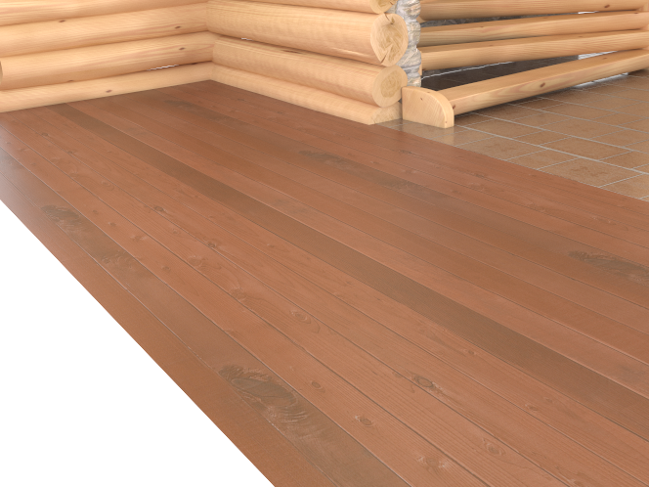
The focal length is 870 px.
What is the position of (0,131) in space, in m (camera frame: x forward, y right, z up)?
(7.73, -2.92, 1.01)

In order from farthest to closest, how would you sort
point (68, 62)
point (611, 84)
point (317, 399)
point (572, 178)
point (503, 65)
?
point (503, 65)
point (68, 62)
point (611, 84)
point (572, 178)
point (317, 399)

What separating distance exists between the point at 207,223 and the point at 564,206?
6.80 ft

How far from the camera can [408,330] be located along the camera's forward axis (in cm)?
369

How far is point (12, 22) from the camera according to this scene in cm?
839

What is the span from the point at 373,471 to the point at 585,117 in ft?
16.2

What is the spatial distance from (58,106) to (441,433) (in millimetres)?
6814

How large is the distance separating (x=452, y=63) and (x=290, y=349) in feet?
15.5

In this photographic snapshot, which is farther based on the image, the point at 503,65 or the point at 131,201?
the point at 503,65

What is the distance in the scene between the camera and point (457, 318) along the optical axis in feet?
12.4

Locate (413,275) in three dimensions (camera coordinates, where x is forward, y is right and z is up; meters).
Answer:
(4.23, 0.43, -0.15)

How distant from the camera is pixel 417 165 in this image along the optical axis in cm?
598

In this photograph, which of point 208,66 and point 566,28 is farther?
point 208,66

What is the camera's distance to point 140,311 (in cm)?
400

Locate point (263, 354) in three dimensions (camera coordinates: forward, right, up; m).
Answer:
(3.55, -0.25, -0.45)

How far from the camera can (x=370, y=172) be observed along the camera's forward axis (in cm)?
589

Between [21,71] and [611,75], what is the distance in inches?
225

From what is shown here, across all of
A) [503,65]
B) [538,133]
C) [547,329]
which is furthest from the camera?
[503,65]

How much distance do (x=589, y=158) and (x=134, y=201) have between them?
3054mm

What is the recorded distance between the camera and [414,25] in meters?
7.17

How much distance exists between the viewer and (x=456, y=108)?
705cm

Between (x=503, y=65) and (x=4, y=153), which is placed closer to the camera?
(x=4, y=153)

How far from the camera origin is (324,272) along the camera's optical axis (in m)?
4.32
